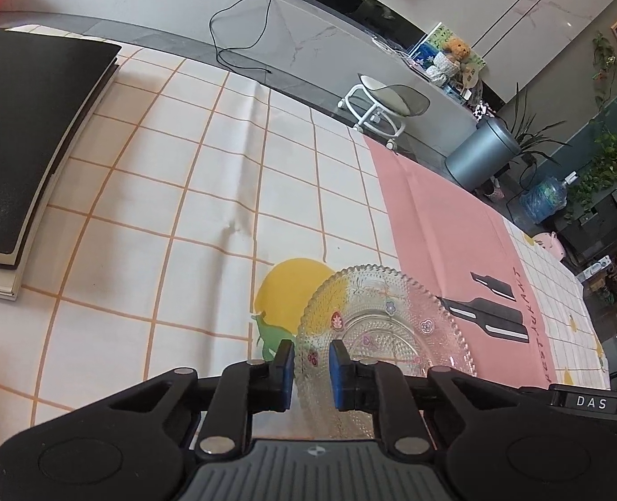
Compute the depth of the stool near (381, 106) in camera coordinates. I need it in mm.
Around 1178 millimetres

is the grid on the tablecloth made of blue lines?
no, the lines are orange-brown

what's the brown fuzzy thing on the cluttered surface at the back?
a teddy bear

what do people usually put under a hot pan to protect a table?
a trivet or heat mat

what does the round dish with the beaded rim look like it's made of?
clear glass or plastic

